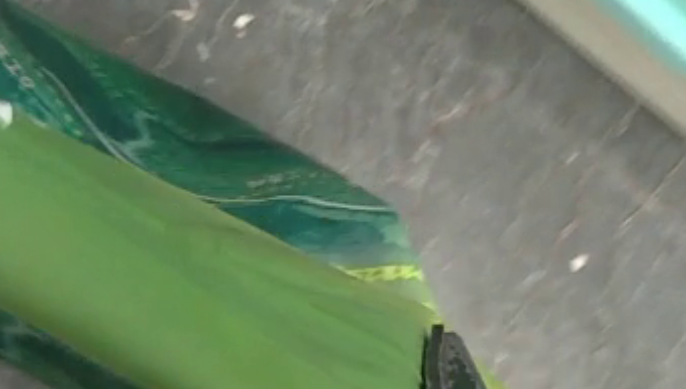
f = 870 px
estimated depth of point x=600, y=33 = 0.416 metres
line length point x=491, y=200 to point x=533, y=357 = 0.082 metres
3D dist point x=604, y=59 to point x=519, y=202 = 0.086 metres
